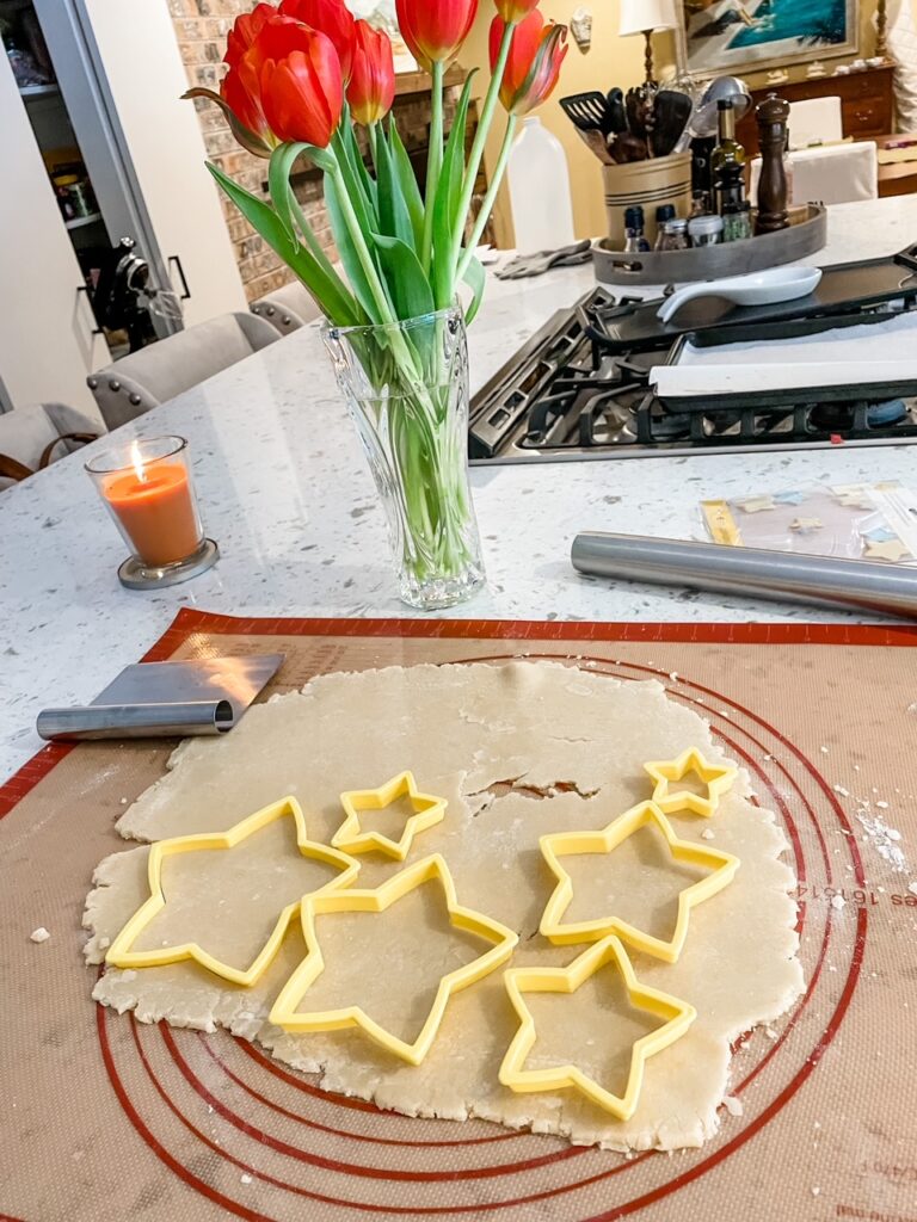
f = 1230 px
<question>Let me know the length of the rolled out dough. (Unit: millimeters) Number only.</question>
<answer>369</answer>
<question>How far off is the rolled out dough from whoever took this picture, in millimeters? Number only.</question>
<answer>662</answer>
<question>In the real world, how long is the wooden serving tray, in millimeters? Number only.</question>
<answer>301</answer>
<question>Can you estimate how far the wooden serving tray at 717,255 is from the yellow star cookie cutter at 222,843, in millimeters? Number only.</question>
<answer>1135</answer>
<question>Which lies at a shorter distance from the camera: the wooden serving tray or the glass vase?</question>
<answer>glass vase</answer>
